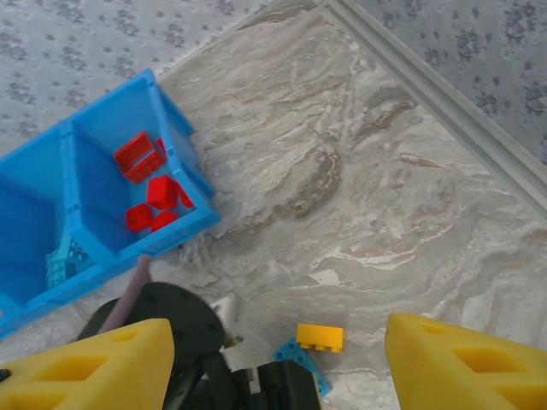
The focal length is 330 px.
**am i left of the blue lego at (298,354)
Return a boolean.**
True

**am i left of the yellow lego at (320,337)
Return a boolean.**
True

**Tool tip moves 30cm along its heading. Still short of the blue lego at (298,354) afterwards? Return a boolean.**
False

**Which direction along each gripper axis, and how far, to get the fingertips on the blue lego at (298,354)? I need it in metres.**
It's 0.025m right, 0.222m down and 0.183m forward.

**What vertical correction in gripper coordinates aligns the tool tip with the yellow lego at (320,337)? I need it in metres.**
Shift 0.197m down.

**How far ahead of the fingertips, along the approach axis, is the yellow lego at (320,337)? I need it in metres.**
About 0.182m along the axis.

